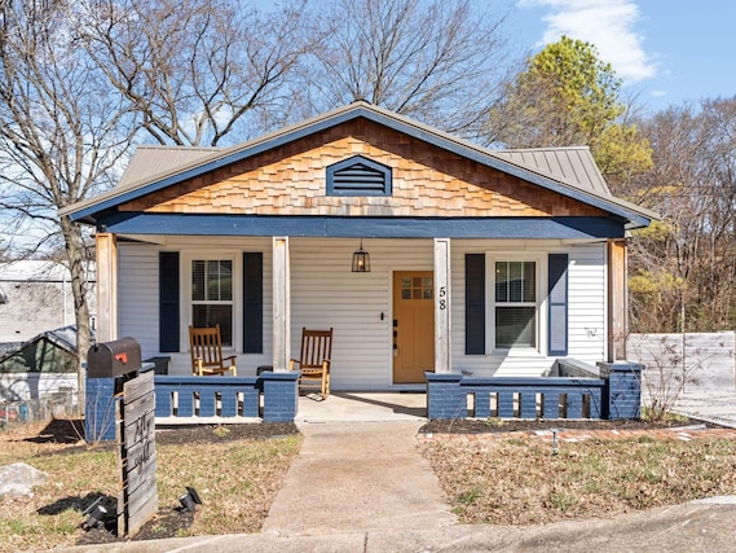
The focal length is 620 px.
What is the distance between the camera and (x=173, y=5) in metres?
17.5

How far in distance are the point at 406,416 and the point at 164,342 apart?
430 centimetres

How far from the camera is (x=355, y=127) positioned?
316 inches

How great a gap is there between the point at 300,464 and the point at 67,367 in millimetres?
17282

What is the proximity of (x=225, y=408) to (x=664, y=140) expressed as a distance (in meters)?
21.6

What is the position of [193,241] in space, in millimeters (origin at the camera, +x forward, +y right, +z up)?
(9966, -2824, 565)

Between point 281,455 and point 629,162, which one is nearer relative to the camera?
point 281,455

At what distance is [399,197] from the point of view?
8.07 meters

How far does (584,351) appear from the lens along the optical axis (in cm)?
1007

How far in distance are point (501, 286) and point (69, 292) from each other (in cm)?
2656

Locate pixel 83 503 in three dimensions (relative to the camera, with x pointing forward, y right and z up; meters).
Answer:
(5.05, -2.33, -1.85)

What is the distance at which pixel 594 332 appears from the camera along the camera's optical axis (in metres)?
10.0

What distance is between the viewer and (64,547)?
4135 millimetres

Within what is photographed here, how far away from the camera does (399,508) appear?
4817 millimetres

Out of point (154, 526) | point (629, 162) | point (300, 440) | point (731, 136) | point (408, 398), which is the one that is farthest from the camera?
point (731, 136)

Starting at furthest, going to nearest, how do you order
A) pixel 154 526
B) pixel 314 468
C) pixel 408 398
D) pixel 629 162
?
1. pixel 629 162
2. pixel 408 398
3. pixel 314 468
4. pixel 154 526

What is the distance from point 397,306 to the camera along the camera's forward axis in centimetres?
1043

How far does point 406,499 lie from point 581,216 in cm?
471

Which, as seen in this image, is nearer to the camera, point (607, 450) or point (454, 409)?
point (607, 450)

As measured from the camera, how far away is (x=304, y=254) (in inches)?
404

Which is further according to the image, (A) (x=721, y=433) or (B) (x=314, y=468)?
(A) (x=721, y=433)

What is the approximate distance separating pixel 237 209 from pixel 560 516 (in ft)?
17.6

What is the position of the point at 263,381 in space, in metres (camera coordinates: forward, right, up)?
(7.94, -1.35, -1.35)
